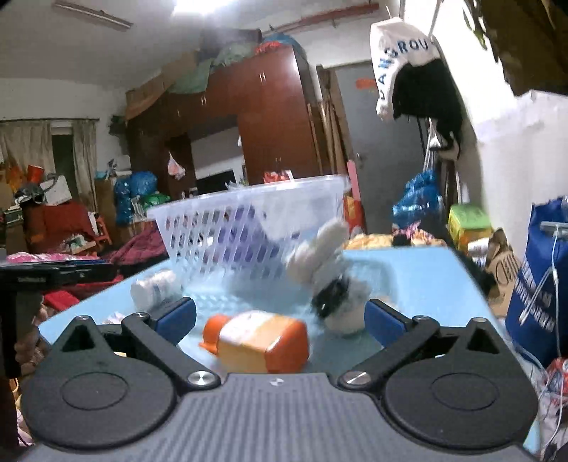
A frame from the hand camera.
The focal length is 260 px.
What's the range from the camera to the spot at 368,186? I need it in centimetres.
Depth: 257.5 cm.

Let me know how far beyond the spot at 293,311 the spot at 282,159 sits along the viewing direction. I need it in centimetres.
Something like 226.2 cm.

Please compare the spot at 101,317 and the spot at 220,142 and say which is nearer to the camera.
The spot at 101,317 sits closer.

